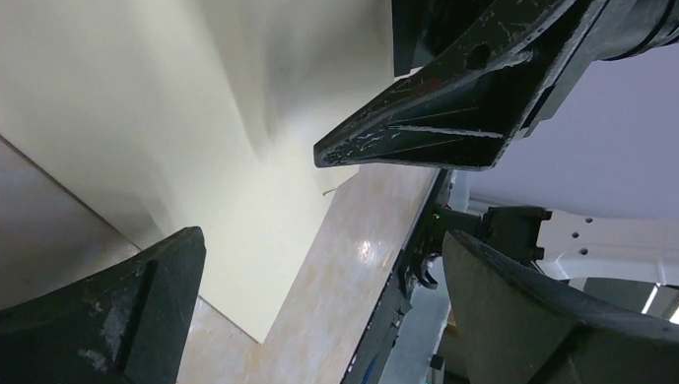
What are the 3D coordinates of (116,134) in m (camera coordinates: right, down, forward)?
(-0.068, -0.017, 0.126)

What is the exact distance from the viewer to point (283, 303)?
253 millimetres

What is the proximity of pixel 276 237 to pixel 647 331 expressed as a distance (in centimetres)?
18.1

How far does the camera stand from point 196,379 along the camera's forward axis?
0.19m

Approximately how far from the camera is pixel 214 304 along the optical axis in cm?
19.0

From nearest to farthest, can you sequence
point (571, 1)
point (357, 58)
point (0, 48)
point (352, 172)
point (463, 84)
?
point (0, 48)
point (571, 1)
point (463, 84)
point (357, 58)
point (352, 172)

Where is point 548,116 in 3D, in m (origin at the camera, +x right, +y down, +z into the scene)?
(0.090, -0.033, 0.187)

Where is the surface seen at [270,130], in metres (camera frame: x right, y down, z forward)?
(-0.033, -0.029, 0.199)

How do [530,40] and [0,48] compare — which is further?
[530,40]

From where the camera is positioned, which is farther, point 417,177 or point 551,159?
point 551,159

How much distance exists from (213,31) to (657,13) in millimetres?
166

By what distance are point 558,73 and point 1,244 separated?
0.581ft

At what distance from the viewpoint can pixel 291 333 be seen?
272mm

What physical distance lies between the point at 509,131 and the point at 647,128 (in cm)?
65.3

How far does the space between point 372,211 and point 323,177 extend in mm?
112

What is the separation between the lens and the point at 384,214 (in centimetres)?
40.3

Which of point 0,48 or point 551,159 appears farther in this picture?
point 551,159

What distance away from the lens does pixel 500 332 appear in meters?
0.10

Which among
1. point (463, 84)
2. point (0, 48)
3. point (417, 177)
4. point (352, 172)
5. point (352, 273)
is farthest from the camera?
point (417, 177)

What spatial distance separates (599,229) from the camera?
1.441 ft

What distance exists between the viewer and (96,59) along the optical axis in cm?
11.4

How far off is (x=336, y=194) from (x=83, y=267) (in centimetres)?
18.2

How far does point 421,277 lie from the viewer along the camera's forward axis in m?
0.53
